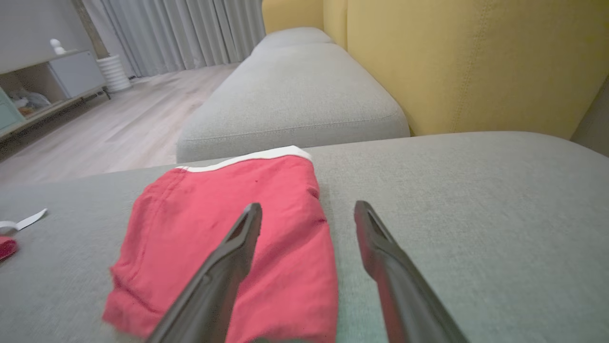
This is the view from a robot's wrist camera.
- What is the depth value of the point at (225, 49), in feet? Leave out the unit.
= 10.1
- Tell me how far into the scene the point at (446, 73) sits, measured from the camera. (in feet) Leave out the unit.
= 1.4
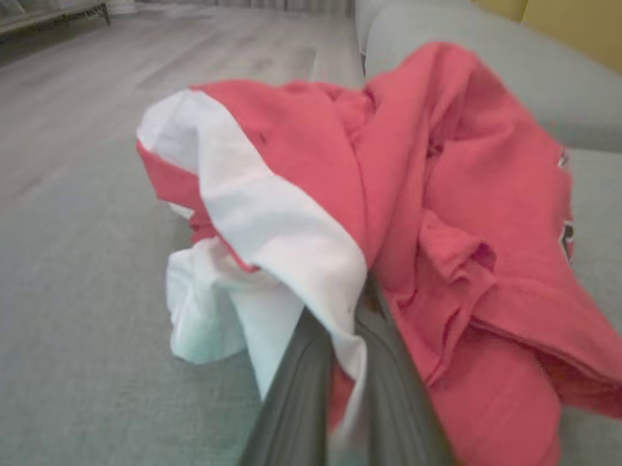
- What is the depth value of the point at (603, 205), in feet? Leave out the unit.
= 0.7
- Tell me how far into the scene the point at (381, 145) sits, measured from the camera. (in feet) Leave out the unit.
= 0.4
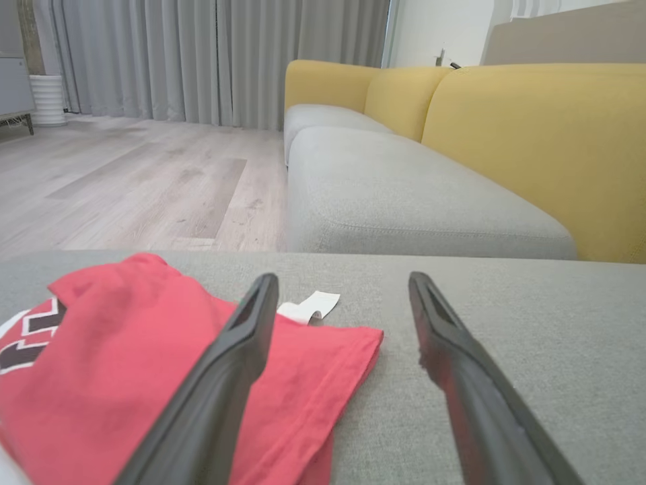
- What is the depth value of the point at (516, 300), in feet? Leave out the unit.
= 1.0
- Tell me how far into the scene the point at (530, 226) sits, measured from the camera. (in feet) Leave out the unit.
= 2.0
